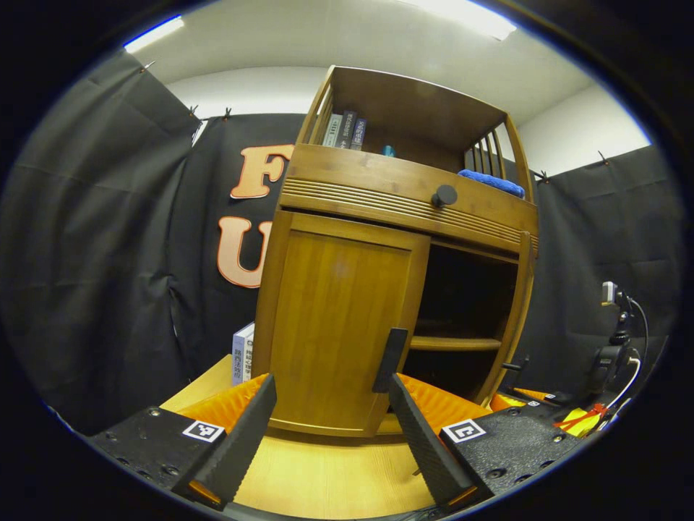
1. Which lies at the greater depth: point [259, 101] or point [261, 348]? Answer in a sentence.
Point [259, 101] is the more distant one.
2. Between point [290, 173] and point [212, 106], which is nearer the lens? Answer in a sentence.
Point [290, 173] is closer to the camera.
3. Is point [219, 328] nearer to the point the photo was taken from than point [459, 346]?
Nope
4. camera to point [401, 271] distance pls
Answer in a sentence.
It's about 0.387m away.
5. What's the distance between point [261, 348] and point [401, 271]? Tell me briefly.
About 0.290m, straight-line.
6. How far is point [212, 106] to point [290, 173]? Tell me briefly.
Estimated: 1.136m.
